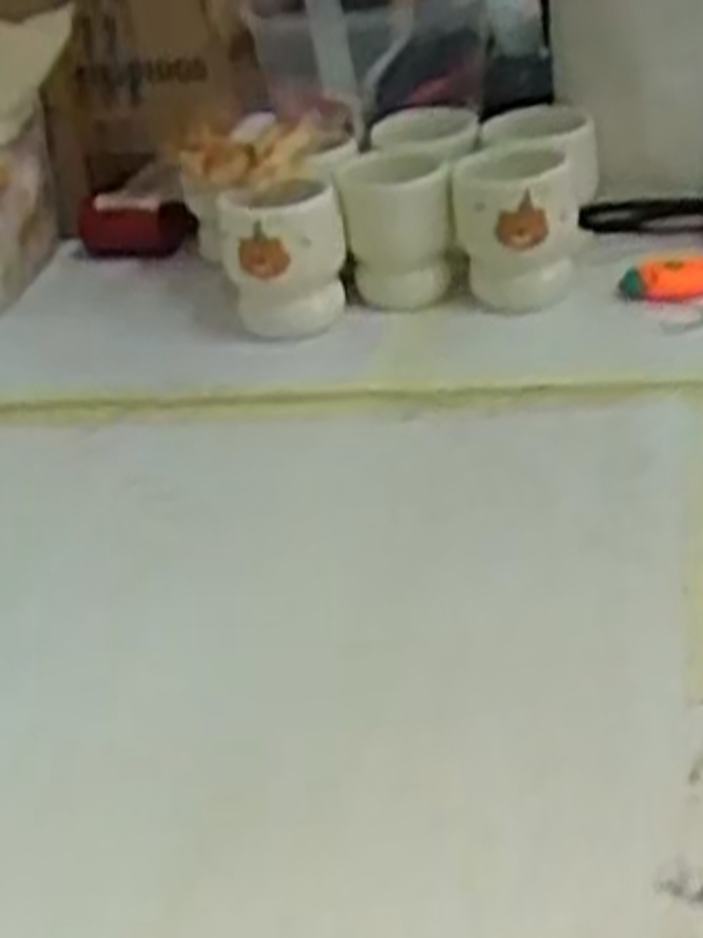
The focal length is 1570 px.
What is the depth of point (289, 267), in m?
0.961
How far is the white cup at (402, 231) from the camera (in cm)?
103.1
